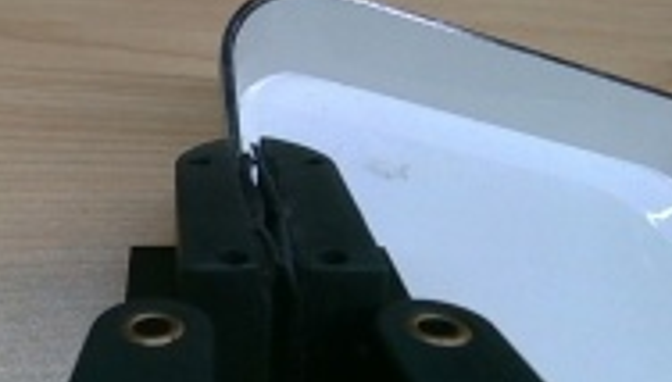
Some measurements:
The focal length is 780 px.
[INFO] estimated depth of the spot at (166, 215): 168 millimetres
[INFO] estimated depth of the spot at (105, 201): 165 millimetres
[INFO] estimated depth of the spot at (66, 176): 164 millimetres
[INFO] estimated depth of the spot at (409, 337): 73 millimetres
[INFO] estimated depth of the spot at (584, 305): 193 millimetres
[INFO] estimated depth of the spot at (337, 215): 92 millimetres
